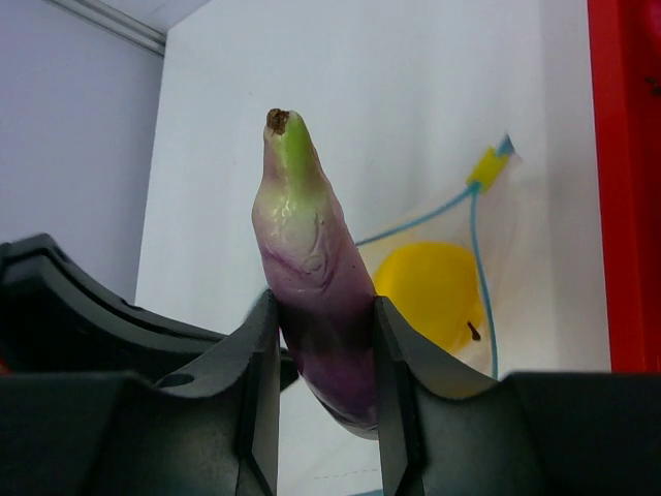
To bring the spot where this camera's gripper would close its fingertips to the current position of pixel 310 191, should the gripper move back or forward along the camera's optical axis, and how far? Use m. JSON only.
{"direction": "back", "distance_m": 0.041}

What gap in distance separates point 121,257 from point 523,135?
2.132 ft

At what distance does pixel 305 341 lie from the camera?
0.437ft

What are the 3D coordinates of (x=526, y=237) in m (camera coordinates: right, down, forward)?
(0.136, -0.011, 0.285)

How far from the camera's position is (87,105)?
648 millimetres

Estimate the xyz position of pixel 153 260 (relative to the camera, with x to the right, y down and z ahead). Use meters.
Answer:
(-0.288, 0.013, 0.641)

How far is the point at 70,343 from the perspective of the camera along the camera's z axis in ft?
0.397

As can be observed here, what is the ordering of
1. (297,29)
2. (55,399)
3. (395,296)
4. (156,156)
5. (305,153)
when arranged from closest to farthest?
1. (55,399)
2. (305,153)
3. (395,296)
4. (297,29)
5. (156,156)

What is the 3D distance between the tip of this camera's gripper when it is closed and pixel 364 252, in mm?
228

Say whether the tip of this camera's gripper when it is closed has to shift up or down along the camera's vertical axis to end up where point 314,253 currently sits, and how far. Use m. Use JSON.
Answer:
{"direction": "up", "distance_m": 0.019}

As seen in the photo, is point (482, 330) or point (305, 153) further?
point (482, 330)

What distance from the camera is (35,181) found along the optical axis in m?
0.598

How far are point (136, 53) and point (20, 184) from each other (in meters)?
0.301

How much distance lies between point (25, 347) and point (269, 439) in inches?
2.93

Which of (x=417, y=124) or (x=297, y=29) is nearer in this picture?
(x=417, y=124)

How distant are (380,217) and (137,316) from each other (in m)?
0.250

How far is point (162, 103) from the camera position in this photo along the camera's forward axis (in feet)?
2.257

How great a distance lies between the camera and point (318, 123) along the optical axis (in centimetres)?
43.4

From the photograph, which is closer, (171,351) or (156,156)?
(171,351)

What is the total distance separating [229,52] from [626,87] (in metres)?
0.516

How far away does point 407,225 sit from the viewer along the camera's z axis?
1.144ft

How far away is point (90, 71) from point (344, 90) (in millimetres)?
488

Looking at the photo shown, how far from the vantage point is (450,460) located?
5.7cm

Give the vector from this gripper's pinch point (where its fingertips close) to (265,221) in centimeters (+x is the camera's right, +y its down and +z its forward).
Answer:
(-1.7, -2.8, -3.8)

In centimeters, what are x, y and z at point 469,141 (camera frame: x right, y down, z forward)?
(10.7, -8.9, 32.1)

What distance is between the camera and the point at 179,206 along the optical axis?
0.609 meters

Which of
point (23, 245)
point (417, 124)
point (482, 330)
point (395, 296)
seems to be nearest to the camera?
point (23, 245)
